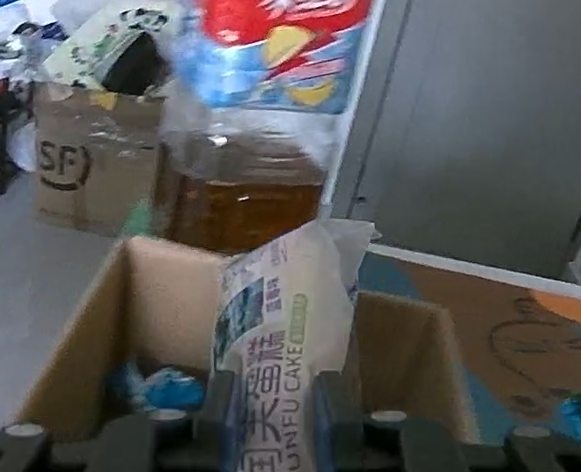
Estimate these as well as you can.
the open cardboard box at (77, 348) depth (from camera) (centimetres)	24.2
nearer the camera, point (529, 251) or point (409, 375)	point (409, 375)
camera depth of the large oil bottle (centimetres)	38.2
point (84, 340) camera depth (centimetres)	25.0
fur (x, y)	not visible
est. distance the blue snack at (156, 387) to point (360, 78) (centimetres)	169.4
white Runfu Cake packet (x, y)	(283, 348)
